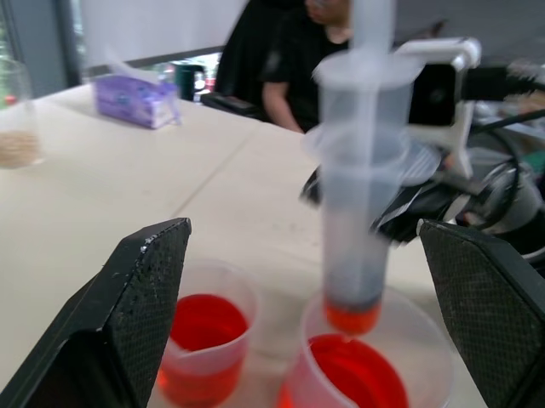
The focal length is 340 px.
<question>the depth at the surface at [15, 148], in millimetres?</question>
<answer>About 429 mm.</answer>
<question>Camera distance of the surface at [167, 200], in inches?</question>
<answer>Its depth is about 17.3 in.</answer>
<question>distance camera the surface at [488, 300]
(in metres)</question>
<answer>The depth is 0.070 m.</answer>
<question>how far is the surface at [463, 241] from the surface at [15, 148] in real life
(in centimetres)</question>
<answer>Best guess: 51.6 cm.</answer>
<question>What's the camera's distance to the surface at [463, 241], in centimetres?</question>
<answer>7.9 cm or so.</answer>
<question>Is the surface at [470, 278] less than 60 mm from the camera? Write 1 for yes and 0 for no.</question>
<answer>0</answer>
